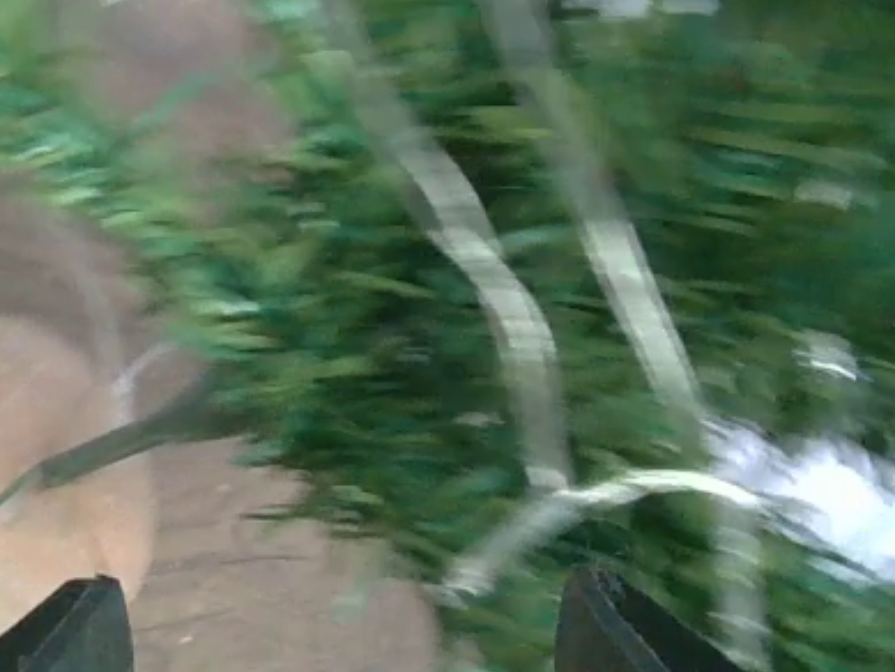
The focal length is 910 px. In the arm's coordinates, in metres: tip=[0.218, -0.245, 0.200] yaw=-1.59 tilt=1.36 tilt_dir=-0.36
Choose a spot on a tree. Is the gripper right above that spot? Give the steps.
Tree: pixel (815, 148)
Where the gripper would land: left of the picture
Gap right in the picture ≈ 0.028 m
Gap up in the picture ≈ 0.066 m
Picture right, in the arm's axes = (cos(yaw), sin(yaw)) = (cos(-1.59), sin(-1.59)) = (-0.019, -1.000)
Picture up, in the arm's axes = (-sin(yaw), cos(yaw)) = (1.000, -0.019)
Move = gap right × picture right + gap up × picture up = 0.028 × (-0.019, -1.000) + 0.066 × (1.000, -0.019) = (0.065, -0.029) m
Goal = tip + move = (0.218, -0.245) + (0.065, -0.029) = (0.283, -0.274) m
Distance to move = √(0.065² + (-0.029)²) = 0.071 m
Lined up (within 0.02 m)? 0.071 ≥ 0.02, so no
